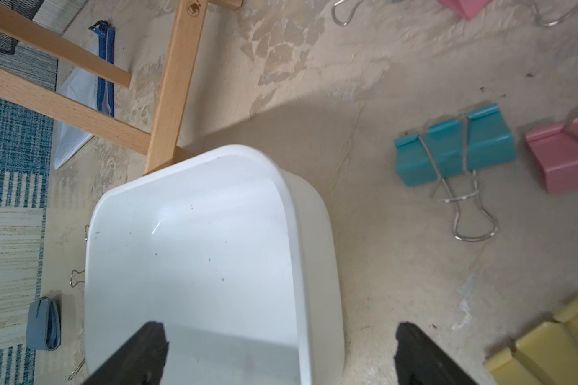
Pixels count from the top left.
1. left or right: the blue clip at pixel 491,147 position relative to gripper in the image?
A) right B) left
A) right
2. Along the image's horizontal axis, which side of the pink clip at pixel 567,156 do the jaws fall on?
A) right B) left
B) left
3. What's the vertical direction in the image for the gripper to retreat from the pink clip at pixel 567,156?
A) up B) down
B) down
